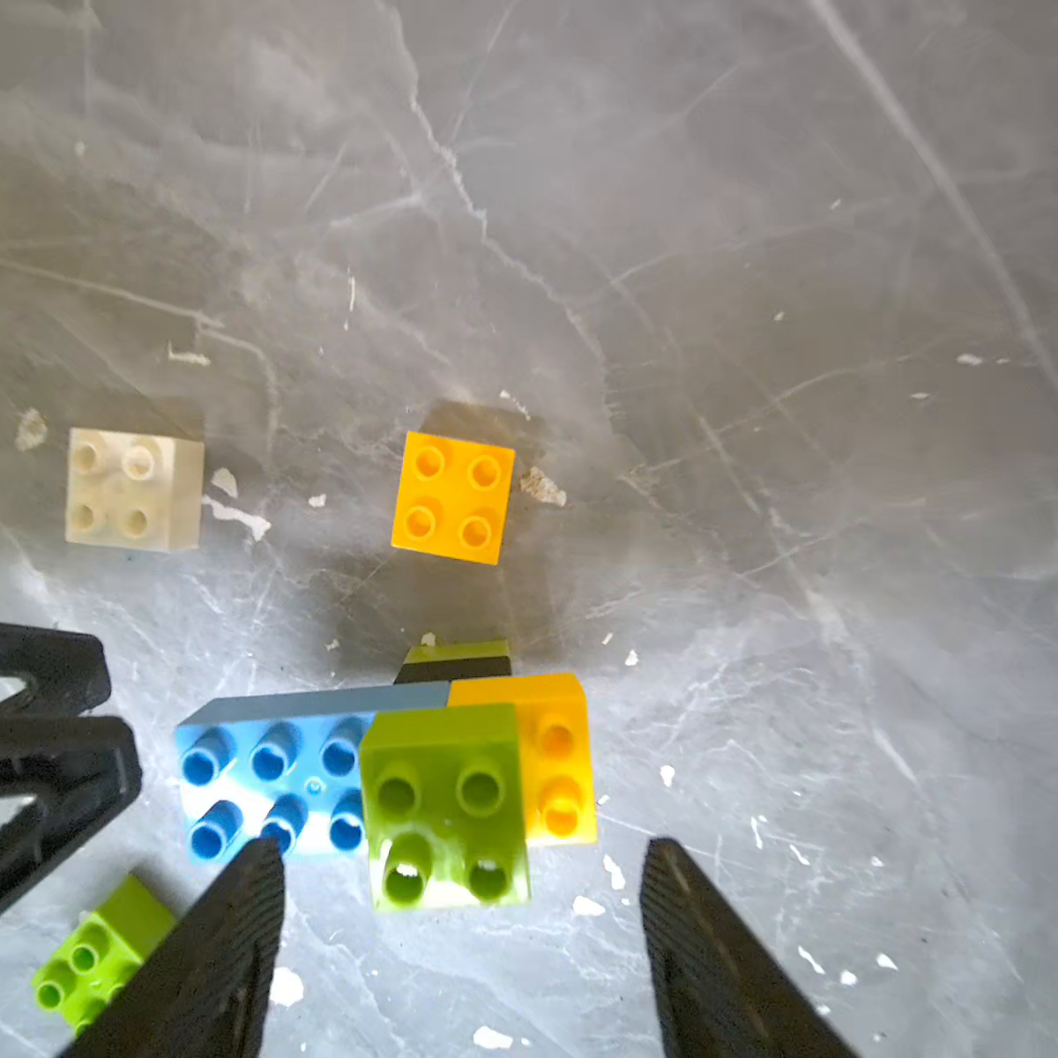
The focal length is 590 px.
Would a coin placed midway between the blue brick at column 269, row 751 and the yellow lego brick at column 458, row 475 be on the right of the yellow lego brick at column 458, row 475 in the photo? No
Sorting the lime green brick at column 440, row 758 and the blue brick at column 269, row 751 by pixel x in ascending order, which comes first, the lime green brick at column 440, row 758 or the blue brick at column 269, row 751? The blue brick
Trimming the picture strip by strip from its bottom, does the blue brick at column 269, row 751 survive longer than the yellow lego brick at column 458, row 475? No
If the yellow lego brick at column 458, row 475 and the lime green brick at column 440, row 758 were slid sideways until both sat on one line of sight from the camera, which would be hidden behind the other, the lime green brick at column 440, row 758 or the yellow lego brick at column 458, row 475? The yellow lego brick
